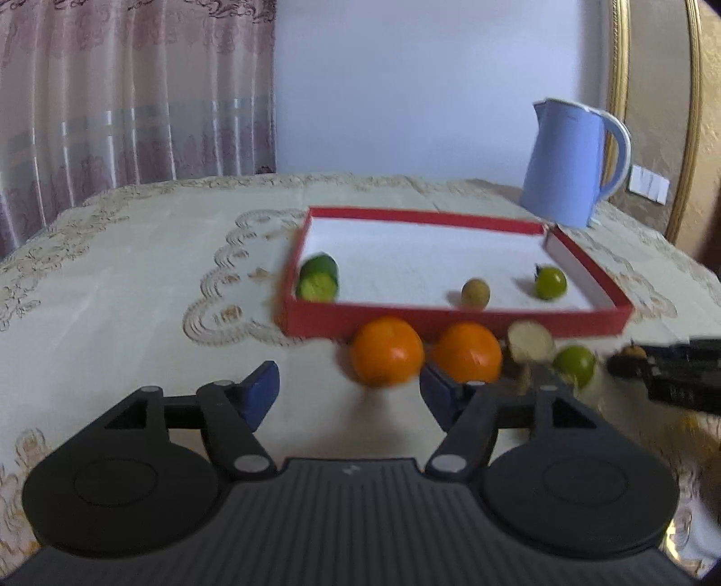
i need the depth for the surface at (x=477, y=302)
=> 266 mm
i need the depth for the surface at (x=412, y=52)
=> 958 mm
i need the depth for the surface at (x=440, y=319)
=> 223 mm
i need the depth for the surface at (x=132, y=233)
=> 385 mm
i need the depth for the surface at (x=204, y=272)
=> 309 mm
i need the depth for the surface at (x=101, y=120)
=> 589 mm
